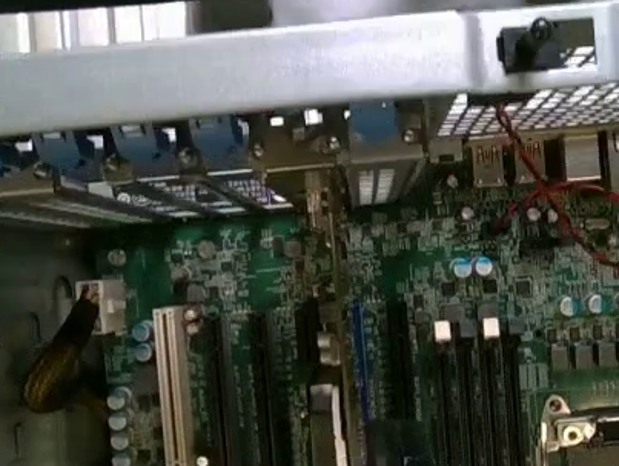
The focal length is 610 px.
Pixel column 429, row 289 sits 0.27 metres from the camera.
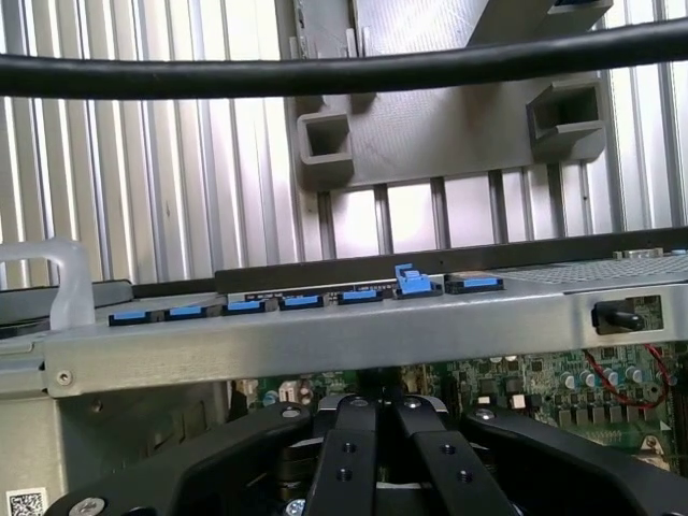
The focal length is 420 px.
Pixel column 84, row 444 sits 0.14 metres from the camera.
